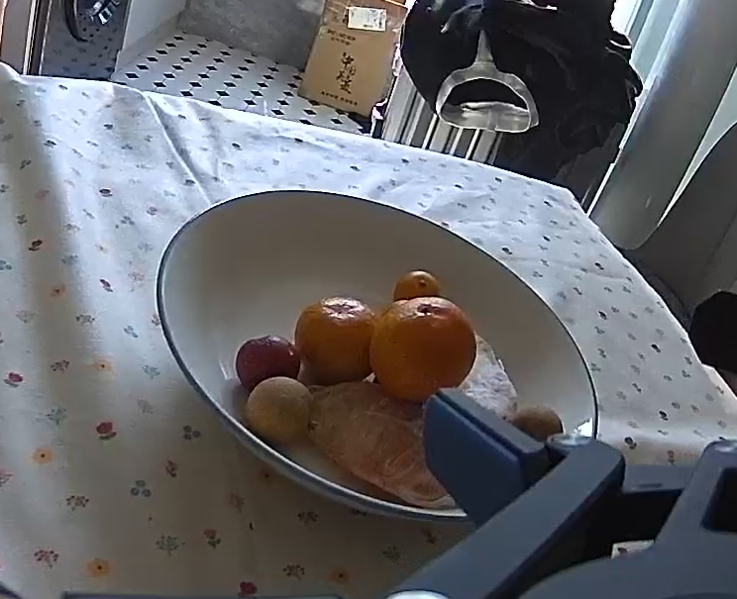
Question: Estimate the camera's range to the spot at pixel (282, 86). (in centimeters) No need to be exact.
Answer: 254cm

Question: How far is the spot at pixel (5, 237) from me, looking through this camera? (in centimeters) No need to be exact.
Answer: 33cm

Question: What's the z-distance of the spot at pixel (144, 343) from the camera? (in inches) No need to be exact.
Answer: 12in

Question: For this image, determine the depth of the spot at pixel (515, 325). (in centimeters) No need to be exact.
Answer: 38cm

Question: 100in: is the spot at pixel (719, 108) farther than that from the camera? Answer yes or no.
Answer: No

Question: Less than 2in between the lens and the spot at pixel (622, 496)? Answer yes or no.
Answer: No

